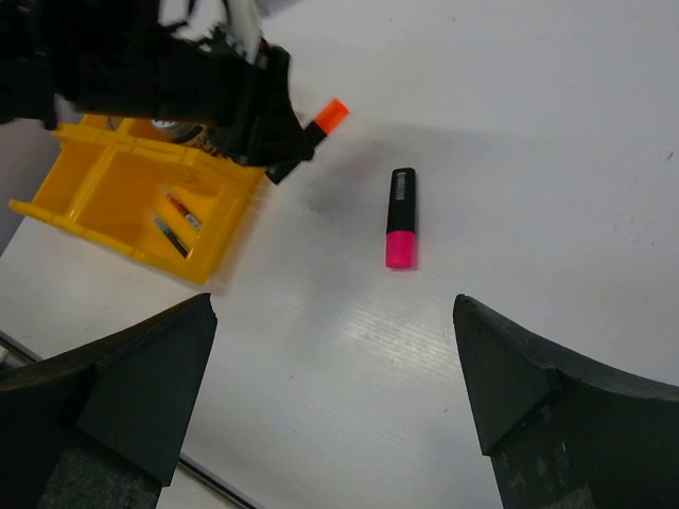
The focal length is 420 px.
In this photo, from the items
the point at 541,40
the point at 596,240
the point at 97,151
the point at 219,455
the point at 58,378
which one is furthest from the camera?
the point at 97,151

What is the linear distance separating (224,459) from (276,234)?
0.752 ft

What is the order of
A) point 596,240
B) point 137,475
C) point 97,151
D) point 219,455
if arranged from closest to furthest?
1. point 137,475
2. point 596,240
3. point 219,455
4. point 97,151

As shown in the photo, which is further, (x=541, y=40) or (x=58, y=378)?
(x=541, y=40)

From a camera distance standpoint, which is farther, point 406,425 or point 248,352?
point 248,352

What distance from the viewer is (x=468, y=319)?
13.2cm

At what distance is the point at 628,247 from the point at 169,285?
0.47m

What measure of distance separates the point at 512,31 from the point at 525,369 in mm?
467

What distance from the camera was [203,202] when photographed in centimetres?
51.5

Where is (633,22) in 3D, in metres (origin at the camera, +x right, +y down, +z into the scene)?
(0.277, -0.222, 0.400)

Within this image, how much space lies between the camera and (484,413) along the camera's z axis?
0.12 meters

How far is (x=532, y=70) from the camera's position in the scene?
1.383 ft

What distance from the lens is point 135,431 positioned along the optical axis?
3.74 inches

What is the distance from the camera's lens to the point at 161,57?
10.76 inches

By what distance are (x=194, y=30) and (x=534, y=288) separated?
25.56 inches

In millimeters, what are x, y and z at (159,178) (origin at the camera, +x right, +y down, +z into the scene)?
(-245, -94, 537)

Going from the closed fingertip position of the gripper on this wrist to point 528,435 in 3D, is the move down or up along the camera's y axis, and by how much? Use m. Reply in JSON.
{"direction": "down", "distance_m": 0.020}

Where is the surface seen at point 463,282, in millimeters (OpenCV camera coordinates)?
(101, 28, 369)

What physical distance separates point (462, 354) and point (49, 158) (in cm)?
80.4

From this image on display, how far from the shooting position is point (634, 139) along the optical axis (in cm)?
36.0

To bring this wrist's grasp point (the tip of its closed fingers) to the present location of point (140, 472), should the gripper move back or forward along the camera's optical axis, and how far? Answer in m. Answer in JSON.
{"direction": "back", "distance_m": 0.052}

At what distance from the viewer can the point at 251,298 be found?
1.449 ft

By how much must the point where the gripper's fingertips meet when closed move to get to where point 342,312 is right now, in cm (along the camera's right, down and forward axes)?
(-0.1, 3.9, 25.0)

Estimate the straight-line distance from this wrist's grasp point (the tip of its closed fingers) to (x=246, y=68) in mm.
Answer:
231

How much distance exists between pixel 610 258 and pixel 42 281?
685 millimetres

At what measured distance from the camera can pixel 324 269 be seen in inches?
16.67

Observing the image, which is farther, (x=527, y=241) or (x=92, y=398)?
(x=527, y=241)
